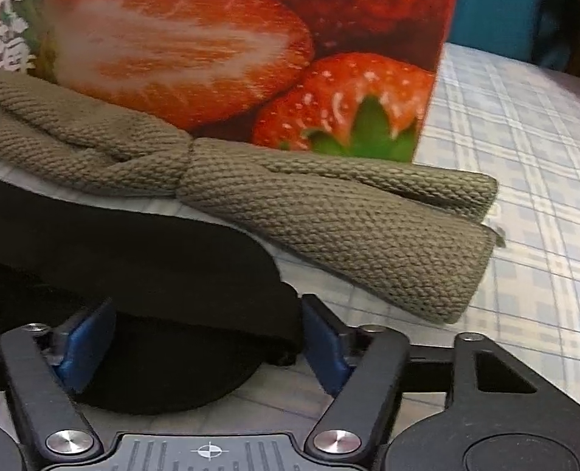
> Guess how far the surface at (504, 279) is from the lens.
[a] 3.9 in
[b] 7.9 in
[b]
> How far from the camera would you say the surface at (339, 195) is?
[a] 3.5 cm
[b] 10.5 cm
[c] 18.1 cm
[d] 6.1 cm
[c]
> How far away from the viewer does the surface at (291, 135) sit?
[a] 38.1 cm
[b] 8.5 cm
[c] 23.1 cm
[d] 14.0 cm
[c]
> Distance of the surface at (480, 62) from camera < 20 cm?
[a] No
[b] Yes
[a]
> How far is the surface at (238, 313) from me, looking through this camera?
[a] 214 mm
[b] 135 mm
[b]
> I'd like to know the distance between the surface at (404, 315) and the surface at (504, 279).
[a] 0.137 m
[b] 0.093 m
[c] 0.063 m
[c]
